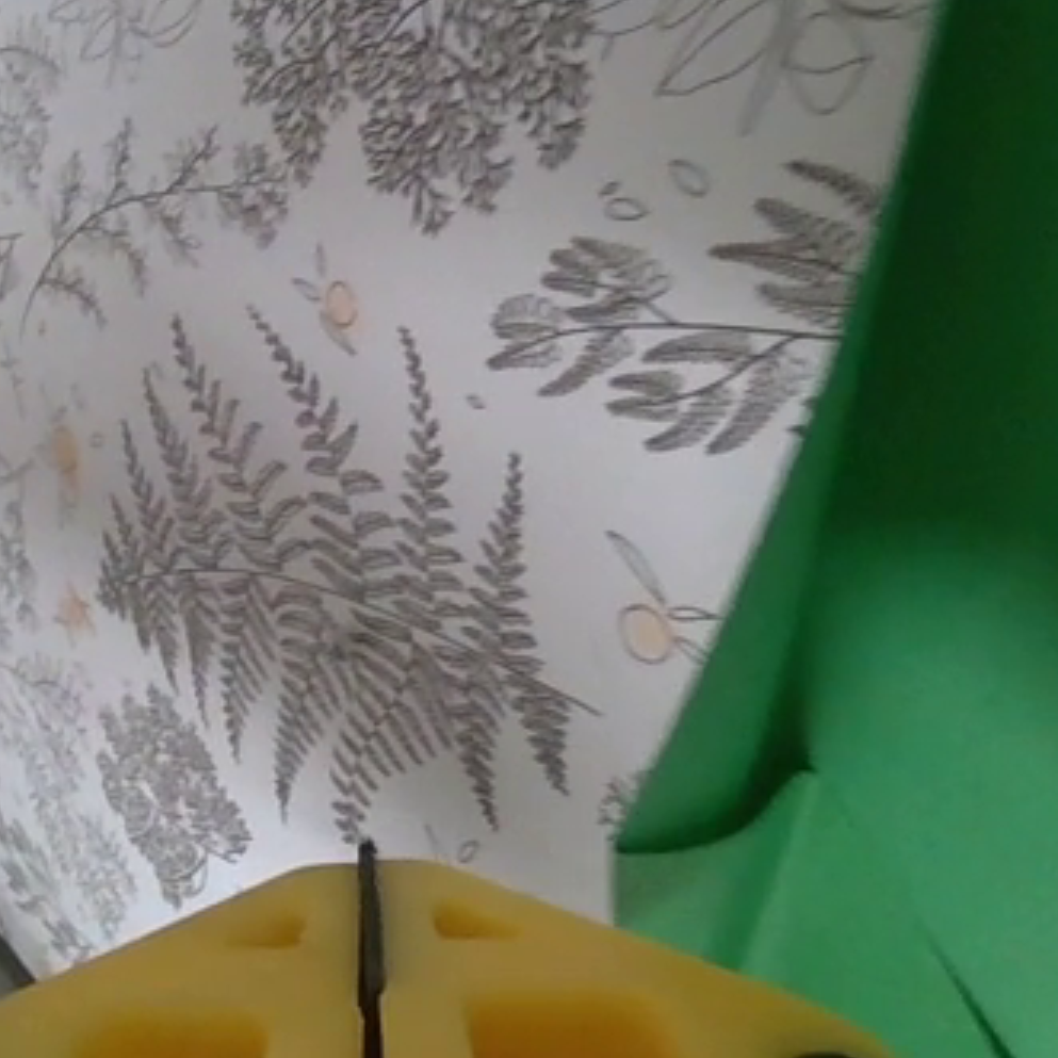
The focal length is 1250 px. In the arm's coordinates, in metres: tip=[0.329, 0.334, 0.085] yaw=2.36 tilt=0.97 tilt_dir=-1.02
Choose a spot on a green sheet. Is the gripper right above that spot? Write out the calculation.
Green sheet: pixel (1053, 618)
Going straight down, the gripper lands at: (902, 680)
Error right in the image ≈ 0.014 m
Error up in the image ≈ 0.011 m
Image right, in the arm's axes = (cos(yaw), sin(yaw)) = (cos(2.36), sin(2.36)) = (-0.710, 0.704)
Image up, in the arm's axes = (-sin(yaw), cos(yaw)) = (-0.704, -0.710)
Move = error right * image right + error up * image up = 0.014 * (-0.710, 0.704) + 0.011 * (-0.704, -0.710) = (-0.018, 0.002) m
New position = tip + move = (0.329, 0.334) + (-0.018, 0.002) = (0.311, 0.336) m
Distance to move = sqrt((-0.018)^2 + 0.002^2) = 0.018 m
Lined up (within 0.02 m)? 0.018 < 0.02, so yes
